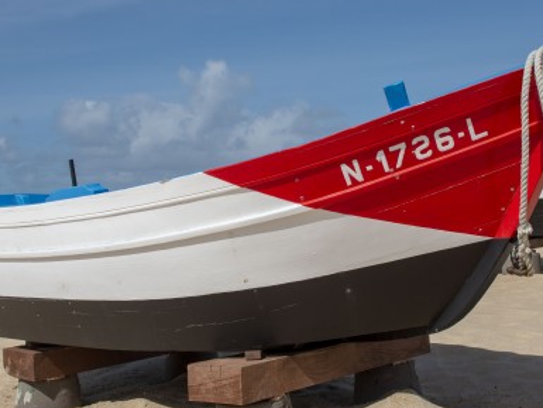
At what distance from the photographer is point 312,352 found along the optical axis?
152 inches

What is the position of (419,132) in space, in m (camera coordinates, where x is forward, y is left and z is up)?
(3.43, -0.64, 0.31)

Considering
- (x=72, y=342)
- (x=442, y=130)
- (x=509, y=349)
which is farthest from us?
(x=509, y=349)

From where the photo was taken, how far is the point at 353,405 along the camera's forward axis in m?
4.28

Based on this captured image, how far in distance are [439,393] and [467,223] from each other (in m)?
1.61

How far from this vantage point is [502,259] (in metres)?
3.73

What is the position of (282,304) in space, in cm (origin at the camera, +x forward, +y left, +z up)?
(369, -5, -46)

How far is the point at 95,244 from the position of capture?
4111 millimetres

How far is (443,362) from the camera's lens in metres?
5.64

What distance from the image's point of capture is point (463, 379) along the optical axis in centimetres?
510

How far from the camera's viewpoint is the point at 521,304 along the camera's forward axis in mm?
8306

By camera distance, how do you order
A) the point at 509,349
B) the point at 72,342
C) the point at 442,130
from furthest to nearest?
the point at 509,349 > the point at 72,342 > the point at 442,130

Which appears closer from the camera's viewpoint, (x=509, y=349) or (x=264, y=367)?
(x=264, y=367)

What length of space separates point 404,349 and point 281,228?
104 cm

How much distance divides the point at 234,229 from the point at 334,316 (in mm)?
624

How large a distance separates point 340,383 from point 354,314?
1484 millimetres

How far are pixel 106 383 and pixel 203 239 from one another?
101 inches

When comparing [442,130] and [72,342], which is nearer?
[442,130]

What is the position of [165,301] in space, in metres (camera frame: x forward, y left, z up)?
(3.96, 0.50, -0.47)

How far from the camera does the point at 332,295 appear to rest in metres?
3.67

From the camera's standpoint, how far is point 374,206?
3.52 metres

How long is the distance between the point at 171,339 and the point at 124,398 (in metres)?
1.34
